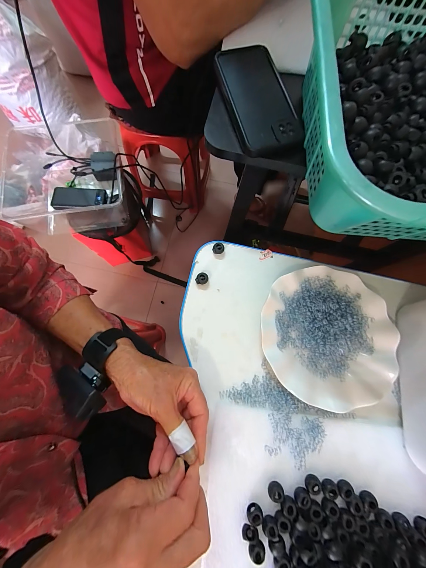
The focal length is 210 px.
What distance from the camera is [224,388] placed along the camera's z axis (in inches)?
11.82

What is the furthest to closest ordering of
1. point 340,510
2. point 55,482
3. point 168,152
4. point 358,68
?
point 168,152, point 55,482, point 340,510, point 358,68

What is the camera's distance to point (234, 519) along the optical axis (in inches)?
10.51

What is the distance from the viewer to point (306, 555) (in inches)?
9.83

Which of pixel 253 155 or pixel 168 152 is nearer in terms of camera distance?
pixel 253 155

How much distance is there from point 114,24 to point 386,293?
0.71m

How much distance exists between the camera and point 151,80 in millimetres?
475

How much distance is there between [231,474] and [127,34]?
2.688 ft

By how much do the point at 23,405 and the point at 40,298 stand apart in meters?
0.12

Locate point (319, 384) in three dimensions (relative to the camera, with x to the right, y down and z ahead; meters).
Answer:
(0.140, 0.131, 0.300)

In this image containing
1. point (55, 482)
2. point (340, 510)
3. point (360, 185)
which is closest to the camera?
point (360, 185)

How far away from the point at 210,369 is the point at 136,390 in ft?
0.34

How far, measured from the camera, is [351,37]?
0.811ft

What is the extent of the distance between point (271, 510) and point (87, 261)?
0.98 meters

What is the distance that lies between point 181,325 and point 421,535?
0.36 meters

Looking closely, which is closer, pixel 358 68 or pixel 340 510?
pixel 358 68

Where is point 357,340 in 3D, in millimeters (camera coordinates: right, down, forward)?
(202, 77, 316)

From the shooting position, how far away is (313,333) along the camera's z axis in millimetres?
308

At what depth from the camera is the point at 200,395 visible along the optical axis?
263 millimetres

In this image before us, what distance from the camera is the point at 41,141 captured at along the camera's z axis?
1013 mm

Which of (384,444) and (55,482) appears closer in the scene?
(384,444)

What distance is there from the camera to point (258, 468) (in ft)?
0.92

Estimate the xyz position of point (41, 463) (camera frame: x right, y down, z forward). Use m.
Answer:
(-0.218, 0.224, 0.278)
